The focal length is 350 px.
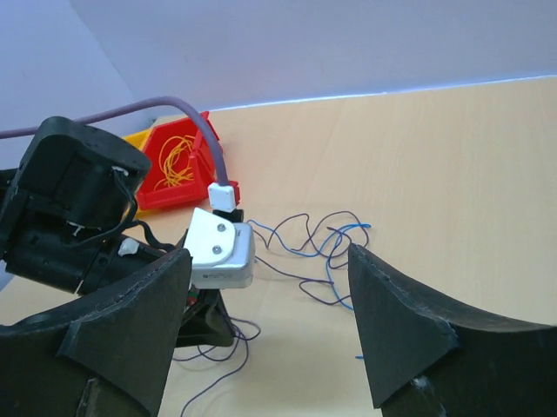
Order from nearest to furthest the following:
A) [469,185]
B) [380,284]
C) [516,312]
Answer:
[380,284]
[516,312]
[469,185]

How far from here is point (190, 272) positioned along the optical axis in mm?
147

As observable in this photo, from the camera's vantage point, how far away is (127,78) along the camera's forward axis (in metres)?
0.843

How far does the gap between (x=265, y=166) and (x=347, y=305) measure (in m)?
0.305

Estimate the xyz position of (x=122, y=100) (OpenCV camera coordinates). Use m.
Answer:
(-0.400, -0.281, 0.865)

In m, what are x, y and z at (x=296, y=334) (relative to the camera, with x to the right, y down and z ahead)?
(0.017, 0.132, 0.367)

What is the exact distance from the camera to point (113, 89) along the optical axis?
2.760 ft

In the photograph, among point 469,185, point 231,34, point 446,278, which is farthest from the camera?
point 231,34

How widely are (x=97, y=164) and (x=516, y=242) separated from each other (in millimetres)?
393

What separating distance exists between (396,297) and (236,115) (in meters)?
0.727

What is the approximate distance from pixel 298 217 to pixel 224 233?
0.861 ft

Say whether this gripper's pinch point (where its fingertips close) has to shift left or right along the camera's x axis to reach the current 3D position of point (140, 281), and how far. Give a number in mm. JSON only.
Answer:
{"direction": "left", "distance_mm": 37}

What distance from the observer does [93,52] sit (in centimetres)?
79.1

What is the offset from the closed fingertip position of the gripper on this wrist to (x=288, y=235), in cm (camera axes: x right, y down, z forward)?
(1.7, 1.5, 31.9)

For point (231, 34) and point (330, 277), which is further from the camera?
point (231, 34)

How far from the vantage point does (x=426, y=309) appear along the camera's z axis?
3.12 inches

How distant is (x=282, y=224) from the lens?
0.486 meters

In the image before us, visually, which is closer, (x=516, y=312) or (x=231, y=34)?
(x=516, y=312)

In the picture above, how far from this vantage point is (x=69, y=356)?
64 millimetres

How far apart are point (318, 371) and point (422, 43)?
1.690ft

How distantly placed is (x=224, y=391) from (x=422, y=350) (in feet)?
1.085

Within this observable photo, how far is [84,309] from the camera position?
82mm

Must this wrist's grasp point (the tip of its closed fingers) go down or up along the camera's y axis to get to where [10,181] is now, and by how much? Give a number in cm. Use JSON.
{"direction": "up", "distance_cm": 4.0}

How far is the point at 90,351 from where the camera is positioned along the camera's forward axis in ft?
0.234

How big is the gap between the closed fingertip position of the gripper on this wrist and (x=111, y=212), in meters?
0.142

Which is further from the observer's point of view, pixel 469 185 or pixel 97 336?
pixel 469 185

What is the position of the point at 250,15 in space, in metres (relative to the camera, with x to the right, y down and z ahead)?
(-0.054, -0.352, 0.613)
